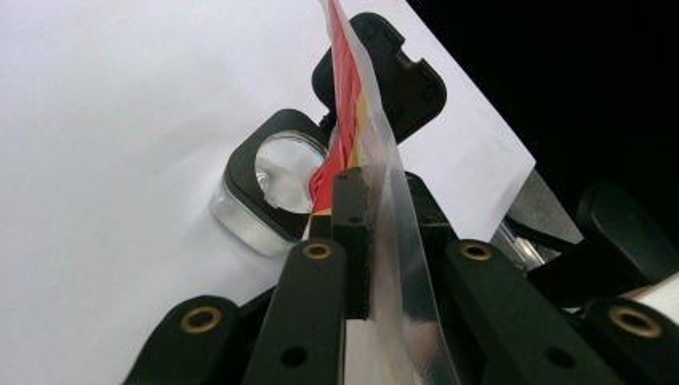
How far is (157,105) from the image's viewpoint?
277mm

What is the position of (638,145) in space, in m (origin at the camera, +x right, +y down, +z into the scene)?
(0.808, -0.129, 0.933)

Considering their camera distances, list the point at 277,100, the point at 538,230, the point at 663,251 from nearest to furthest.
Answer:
the point at 277,100
the point at 663,251
the point at 538,230

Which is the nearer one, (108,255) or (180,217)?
(108,255)

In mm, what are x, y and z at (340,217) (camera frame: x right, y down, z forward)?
(0, 6, 88)

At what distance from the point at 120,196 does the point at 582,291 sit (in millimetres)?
486

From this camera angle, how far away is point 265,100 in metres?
0.323

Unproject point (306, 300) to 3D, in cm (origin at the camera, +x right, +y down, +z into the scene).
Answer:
(-0.6, 1.9, 6.2)

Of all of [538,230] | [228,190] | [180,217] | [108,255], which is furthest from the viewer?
[538,230]

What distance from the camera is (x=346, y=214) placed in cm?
8.9

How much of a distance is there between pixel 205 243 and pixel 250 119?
116 millimetres

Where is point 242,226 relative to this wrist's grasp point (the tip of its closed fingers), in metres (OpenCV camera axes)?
(-0.079, 0.022, 0.135)

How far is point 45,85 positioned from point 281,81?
0.181 metres

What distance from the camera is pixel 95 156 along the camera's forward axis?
247 mm

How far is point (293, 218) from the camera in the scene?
211 mm

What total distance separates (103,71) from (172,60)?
0.052 metres

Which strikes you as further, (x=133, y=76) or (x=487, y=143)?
(x=487, y=143)

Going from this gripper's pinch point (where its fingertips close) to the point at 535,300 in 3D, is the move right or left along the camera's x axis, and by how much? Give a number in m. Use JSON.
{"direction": "right", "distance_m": 0.024}

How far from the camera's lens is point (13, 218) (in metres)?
0.216

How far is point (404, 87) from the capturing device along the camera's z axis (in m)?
0.197

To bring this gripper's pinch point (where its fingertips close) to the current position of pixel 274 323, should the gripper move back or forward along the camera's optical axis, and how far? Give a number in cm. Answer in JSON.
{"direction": "back", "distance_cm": 5.5}

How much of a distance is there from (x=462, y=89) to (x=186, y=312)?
464 millimetres

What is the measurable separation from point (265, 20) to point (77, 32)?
0.161 metres

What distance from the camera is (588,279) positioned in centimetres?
39.3

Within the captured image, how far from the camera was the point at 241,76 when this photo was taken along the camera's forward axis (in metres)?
0.319

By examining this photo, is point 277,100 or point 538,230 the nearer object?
point 277,100

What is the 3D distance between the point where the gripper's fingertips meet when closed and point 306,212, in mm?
109
